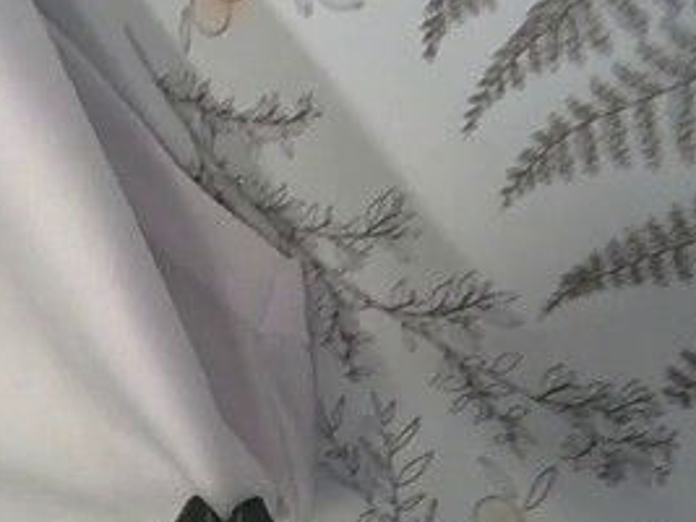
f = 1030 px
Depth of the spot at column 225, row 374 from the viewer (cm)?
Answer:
19.8 centimetres
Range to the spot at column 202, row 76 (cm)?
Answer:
18.7 centimetres
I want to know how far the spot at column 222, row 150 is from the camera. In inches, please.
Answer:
7.4 inches
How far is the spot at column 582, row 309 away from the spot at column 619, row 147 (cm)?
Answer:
2.5 centimetres
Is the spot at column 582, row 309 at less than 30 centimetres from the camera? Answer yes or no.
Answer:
yes
